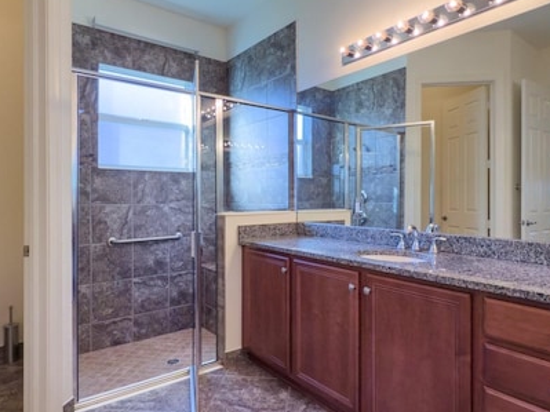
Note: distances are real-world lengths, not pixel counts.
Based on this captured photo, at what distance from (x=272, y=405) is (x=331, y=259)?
90 cm

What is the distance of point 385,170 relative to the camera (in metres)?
2.38

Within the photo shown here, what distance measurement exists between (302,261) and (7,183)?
2132 millimetres

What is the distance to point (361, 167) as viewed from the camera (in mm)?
2540

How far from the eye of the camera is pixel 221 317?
2.58 meters

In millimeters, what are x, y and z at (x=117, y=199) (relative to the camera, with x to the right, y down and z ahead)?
(-1286, -60, 3017)

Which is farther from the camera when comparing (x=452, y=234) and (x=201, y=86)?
(x=201, y=86)

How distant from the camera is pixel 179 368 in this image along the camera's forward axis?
2.54 m

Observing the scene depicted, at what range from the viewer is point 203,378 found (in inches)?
92.2

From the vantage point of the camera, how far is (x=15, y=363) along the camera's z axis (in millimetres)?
2568

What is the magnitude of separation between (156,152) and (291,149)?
3.98 ft

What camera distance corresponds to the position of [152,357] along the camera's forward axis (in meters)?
2.75

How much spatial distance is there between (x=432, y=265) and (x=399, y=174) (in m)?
0.81

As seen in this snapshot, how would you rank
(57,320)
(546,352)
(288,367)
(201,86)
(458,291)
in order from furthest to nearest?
1. (201,86)
2. (288,367)
3. (57,320)
4. (458,291)
5. (546,352)

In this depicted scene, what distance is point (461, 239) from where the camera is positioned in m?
1.88

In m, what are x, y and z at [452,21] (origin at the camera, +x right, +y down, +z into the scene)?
(0.99, -1.03, 1.99)

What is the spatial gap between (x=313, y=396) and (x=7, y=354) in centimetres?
213

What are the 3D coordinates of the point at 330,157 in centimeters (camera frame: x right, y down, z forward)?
(43, -37, 278)

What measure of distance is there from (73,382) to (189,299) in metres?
1.39

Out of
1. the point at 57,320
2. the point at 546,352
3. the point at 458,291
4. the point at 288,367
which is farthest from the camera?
the point at 288,367

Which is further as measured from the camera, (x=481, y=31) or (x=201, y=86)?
(x=201, y=86)

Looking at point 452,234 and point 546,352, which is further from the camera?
point 452,234

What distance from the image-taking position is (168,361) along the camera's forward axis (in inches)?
105
